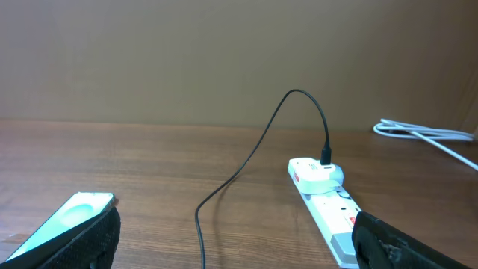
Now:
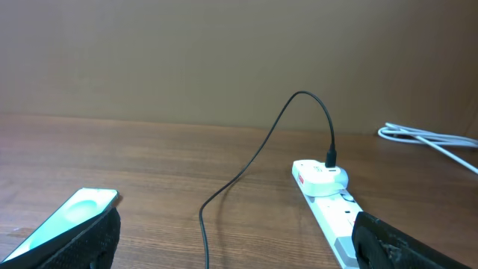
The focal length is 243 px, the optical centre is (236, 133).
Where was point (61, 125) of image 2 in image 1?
[56, 130]
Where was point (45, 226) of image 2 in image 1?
[41, 230]
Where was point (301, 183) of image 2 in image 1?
[297, 181]
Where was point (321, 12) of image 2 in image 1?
[313, 10]
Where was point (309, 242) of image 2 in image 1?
[306, 240]
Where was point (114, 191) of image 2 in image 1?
[110, 194]
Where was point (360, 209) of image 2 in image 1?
[356, 206]
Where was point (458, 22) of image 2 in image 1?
[449, 17]
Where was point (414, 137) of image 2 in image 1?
[410, 133]
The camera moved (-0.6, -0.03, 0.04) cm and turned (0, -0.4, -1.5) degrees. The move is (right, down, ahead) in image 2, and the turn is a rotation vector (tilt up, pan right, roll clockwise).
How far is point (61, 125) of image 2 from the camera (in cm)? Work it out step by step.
Same point in image 1: (56, 130)
Lens distortion: small
Corrected for the turn = (56, 130) rotated by (0, 0.4, 1.5) degrees = (59, 125)
Disparity in x = 59 - 61 = -2 px, too small to triangulate
Depth ≈ 62.2 cm
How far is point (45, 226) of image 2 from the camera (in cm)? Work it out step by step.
Same point in image 1: (41, 230)
Lens distortion: small
Corrected for the turn = (41, 230) rotated by (0, 0.4, 1.5) degrees = (41, 224)
Disparity in x = 41 - 45 = -4 px, too small to triangulate
Depth ≈ 31.5 cm
